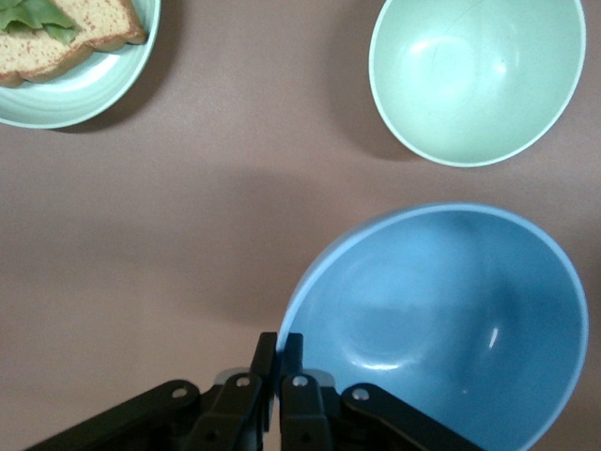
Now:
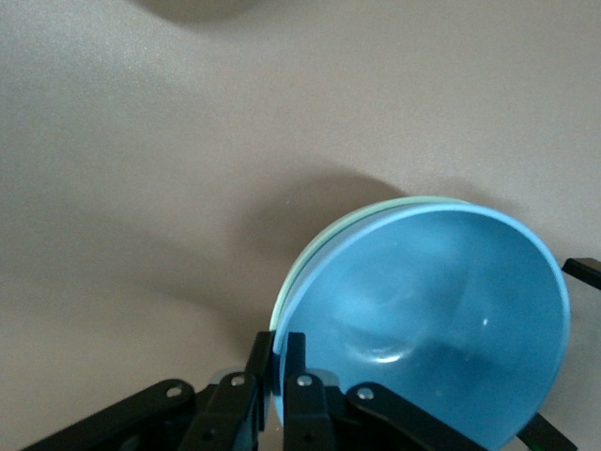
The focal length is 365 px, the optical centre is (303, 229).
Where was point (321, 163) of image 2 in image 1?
[569, 224]
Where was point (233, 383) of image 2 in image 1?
on the gripper
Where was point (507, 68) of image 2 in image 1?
out of view
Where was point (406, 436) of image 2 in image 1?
on the gripper
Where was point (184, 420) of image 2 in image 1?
on the gripper
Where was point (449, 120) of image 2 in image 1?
out of view
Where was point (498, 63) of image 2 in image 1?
out of view
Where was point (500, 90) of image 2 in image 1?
out of view
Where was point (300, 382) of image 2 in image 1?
on the gripper
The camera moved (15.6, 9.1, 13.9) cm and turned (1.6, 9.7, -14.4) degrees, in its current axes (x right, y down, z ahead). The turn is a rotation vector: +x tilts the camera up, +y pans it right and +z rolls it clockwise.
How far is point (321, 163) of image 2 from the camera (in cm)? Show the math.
Match in image 1: (569, 224)
Lens distortion: small
Corrected for the turn = (569, 224) rotated by (-1.6, -9.7, 14.4) degrees = (478, 287)
Shift in x = 478 - 321 = 157 px
Pixels from centre = 478 - 303 = 175 px
Depth = (focal length * move right - pixels from centre * move ahead) / shift = (365 * 15.6 - 175 * 13.9) / 157 = (5694 - 2432.5) / 157 = 3261.5 / 157 = 20.8 cm
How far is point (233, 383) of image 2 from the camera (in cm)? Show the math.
Match in image 1: it moves with the camera, so can't triangulate
Depth ≈ 11.8 cm
